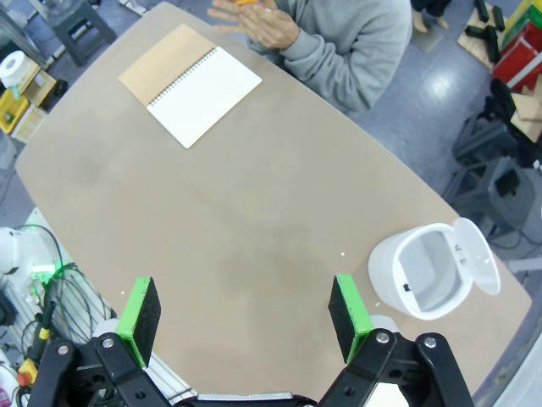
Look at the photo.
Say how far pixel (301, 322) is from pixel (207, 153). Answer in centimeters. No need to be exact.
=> 36 centimeters
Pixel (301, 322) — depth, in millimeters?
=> The camera is 524 millimeters from pixel (301, 322).
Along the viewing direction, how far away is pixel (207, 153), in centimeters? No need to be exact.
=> 58 centimeters, roughly.
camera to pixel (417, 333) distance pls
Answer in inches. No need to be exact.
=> Approximately 20 inches.
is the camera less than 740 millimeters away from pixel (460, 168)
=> no
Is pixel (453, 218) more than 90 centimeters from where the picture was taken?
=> no
